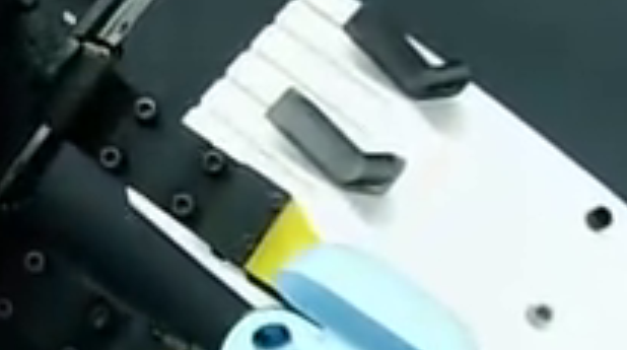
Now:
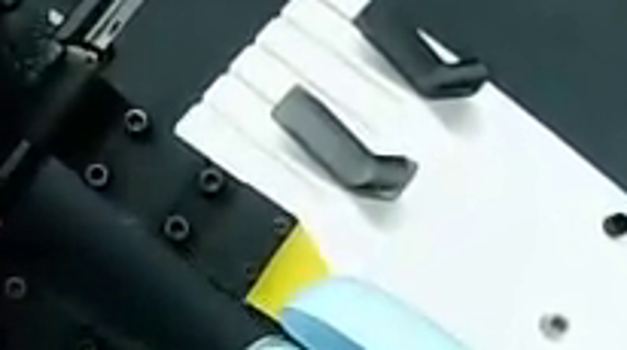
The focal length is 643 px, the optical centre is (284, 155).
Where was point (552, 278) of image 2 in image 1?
[537, 269]
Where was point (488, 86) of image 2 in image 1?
[472, 87]
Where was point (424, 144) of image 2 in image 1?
[412, 142]
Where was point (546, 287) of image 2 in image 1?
[531, 278]
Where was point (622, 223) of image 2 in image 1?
[603, 217]
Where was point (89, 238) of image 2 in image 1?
[93, 236]
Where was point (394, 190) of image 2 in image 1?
[383, 185]
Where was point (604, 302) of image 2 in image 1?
[588, 293]
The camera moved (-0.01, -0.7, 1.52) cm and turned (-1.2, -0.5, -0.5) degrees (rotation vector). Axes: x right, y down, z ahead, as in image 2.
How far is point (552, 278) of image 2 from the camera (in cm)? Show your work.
Match in image 1: (537, 269)
Lens distortion: too large to triangulate
Estimated depth ≈ 28.6 cm
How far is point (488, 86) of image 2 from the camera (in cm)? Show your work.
Match in image 1: (472, 87)
Lens distortion: too large to triangulate
Estimated depth ≈ 31.2 cm
